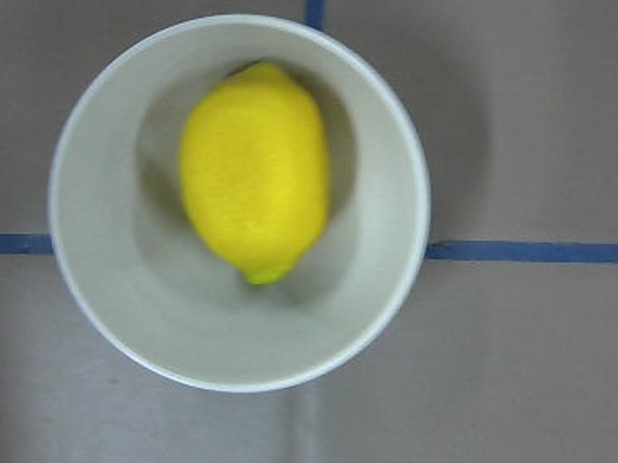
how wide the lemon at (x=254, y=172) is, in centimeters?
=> Roughly 7.6 cm.
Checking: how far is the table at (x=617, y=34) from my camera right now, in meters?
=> Roughly 0.370 m.
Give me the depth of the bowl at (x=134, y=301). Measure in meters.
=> Roughly 0.342 m.
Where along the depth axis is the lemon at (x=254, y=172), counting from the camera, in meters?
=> Roughly 0.325 m.
